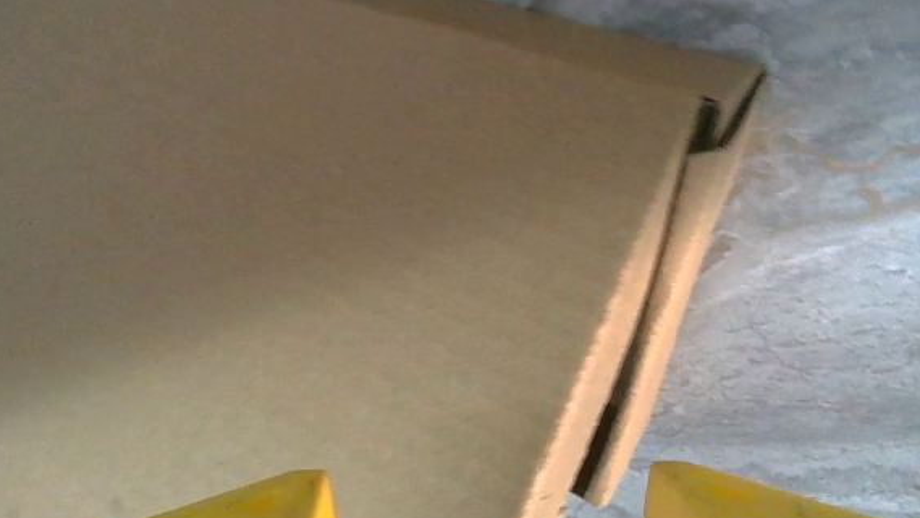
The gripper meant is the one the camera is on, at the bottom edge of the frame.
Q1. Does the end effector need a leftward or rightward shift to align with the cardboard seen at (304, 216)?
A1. Left

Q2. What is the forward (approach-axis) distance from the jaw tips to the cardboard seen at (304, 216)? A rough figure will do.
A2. About 3 inches

